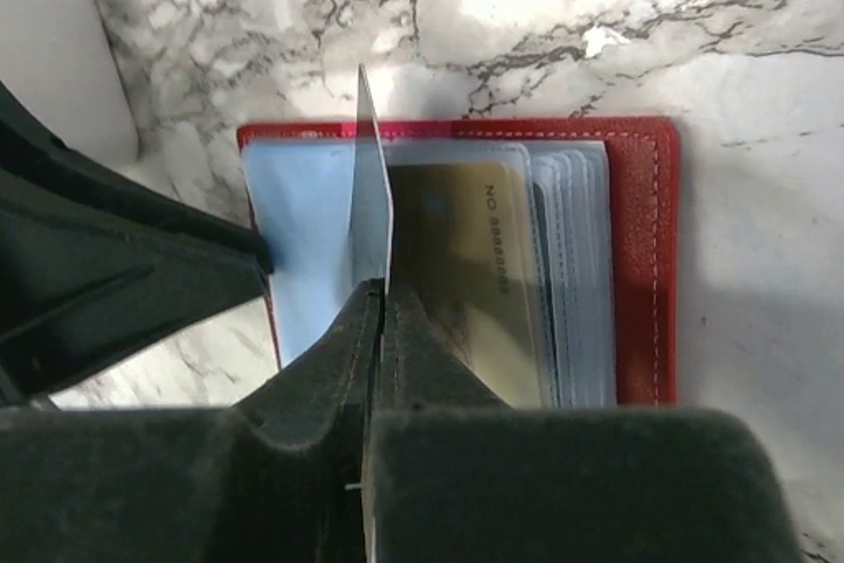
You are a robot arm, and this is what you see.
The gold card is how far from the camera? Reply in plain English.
Looking through the camera, the gold card is about 5.8 inches away.
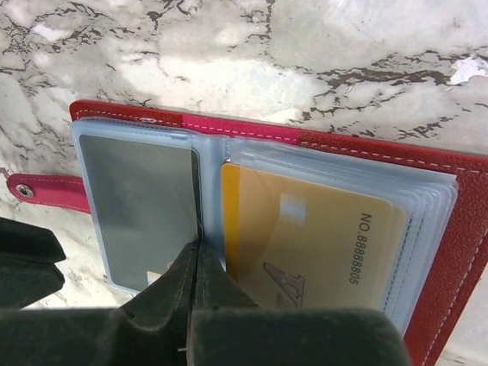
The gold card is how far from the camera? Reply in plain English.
Looking through the camera, the gold card is about 4.2 inches away.
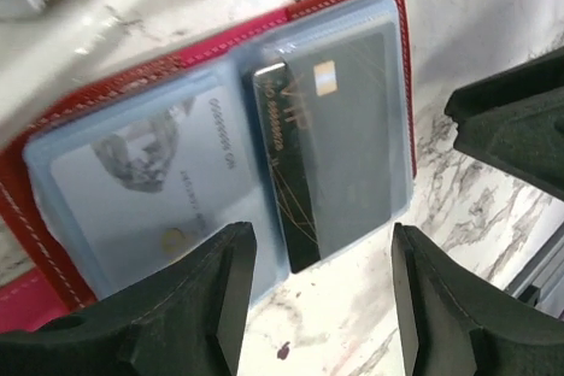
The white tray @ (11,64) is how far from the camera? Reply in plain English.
Looking through the camera, the white tray is about 2.5 inches away.
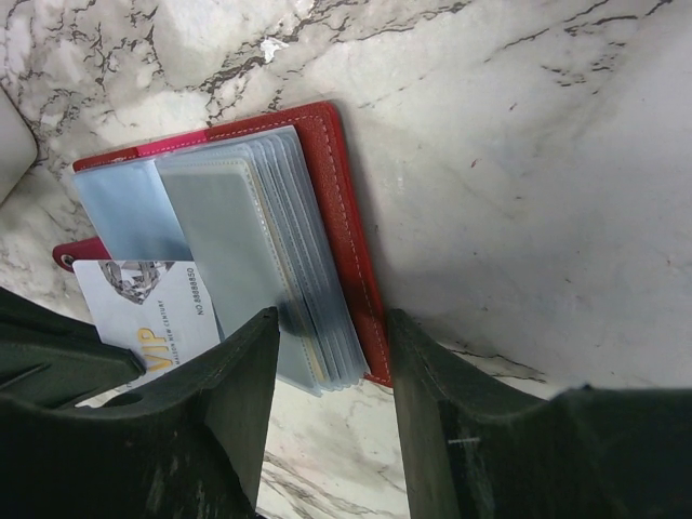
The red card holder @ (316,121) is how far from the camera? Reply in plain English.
Looking through the camera, the red card holder is about 4.8 inches away.
